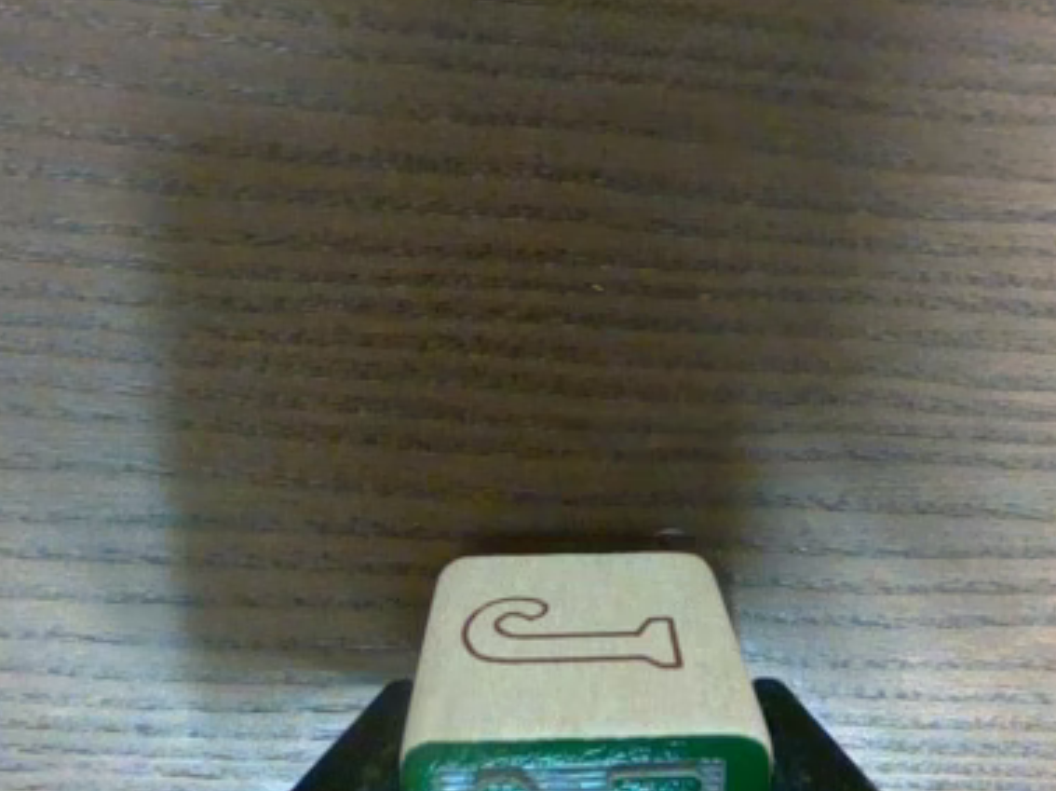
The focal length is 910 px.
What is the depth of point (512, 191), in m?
0.093
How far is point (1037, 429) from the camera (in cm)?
10.4
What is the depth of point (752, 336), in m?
0.099
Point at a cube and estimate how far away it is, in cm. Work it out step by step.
Position in the image: (582, 750)
Edge pixels: (406, 735), (766, 735)
Size in the image = 766 − 406 = 360 px
Real size ≈ 2.9 cm
Depth = focal length × real size / size in the image = 910 × 2.9 / 360 = 7.3 cm
